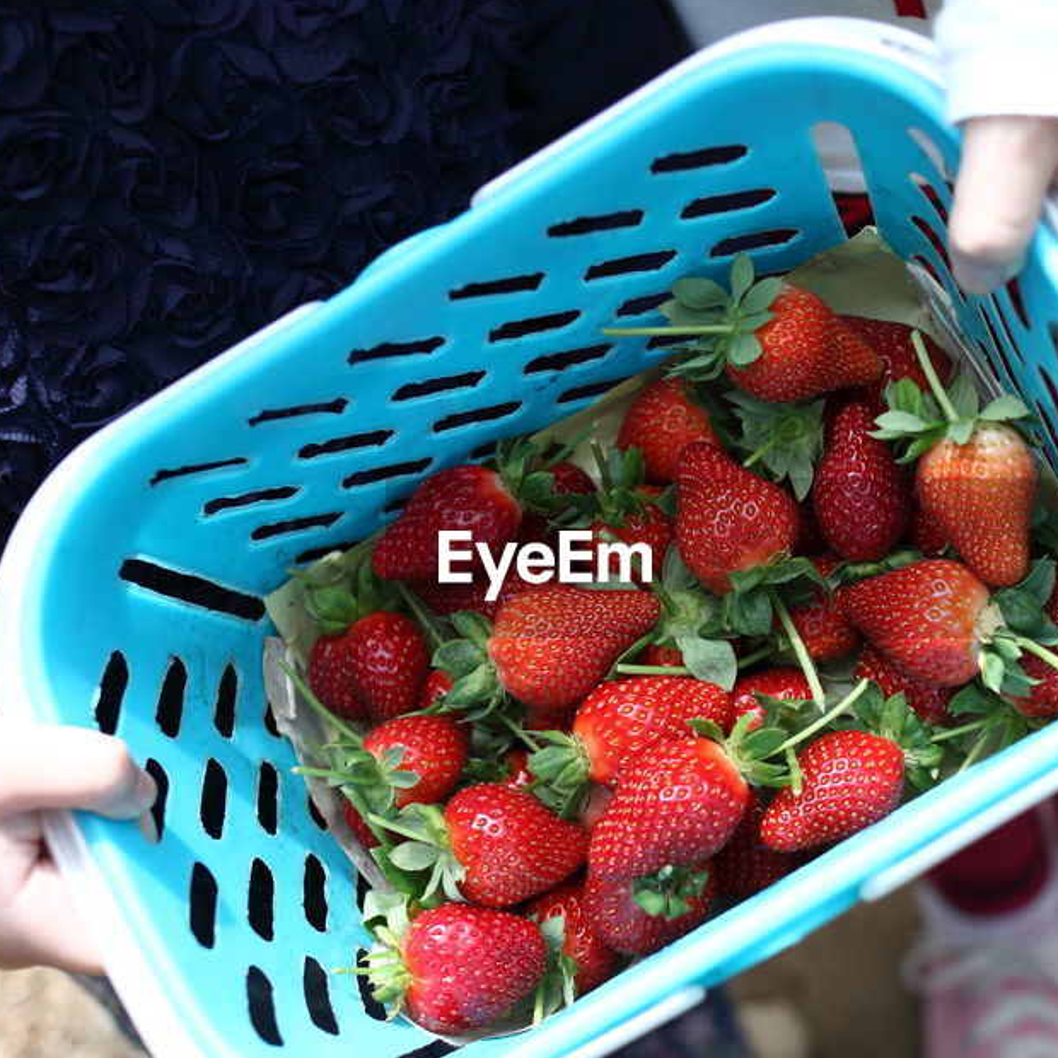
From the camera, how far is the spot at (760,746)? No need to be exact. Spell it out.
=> Fifty-nine centimetres
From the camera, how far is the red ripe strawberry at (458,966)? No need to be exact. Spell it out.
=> Fifty-eight centimetres
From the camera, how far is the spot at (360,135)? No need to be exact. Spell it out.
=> Fifty-nine centimetres
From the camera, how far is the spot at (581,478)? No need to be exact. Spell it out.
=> Sixty-six centimetres
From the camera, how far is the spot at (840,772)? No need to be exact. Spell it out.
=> Fifty-eight centimetres
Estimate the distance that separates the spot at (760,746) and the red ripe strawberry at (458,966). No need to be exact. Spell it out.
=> Ten centimetres
